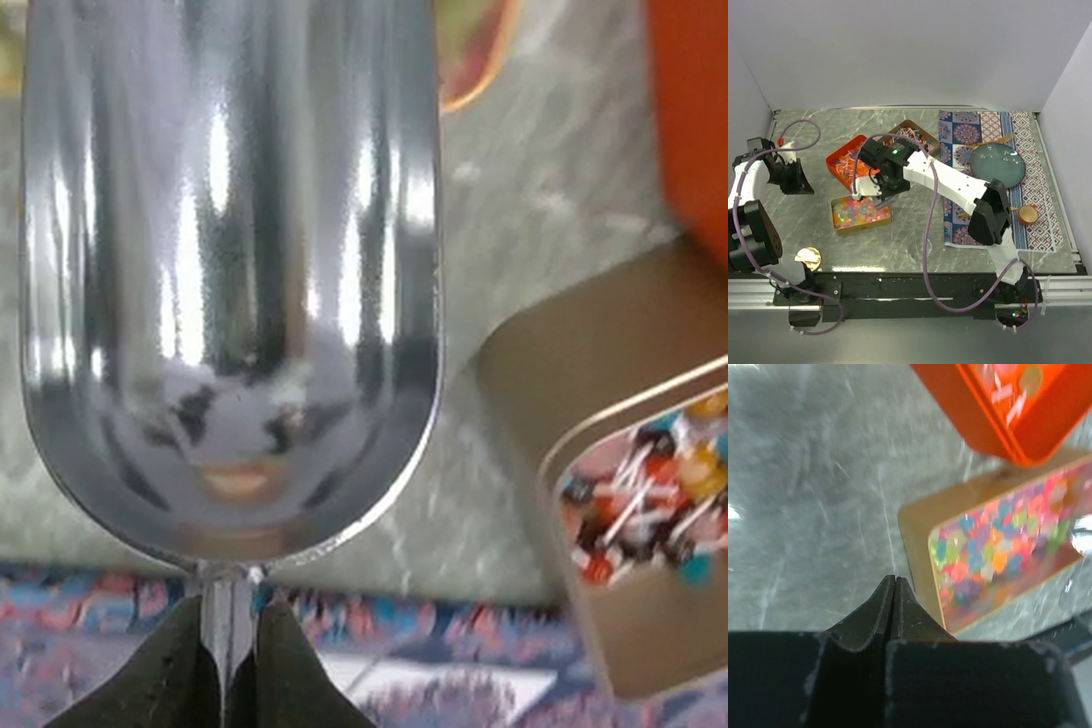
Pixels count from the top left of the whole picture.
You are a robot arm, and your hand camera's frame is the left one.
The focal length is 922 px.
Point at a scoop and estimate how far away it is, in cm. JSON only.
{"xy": [230, 276], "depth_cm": 12.0}
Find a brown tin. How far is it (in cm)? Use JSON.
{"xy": [544, 393], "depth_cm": 27.9}
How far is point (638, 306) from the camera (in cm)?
28.0
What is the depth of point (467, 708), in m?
0.481
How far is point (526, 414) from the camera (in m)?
0.285
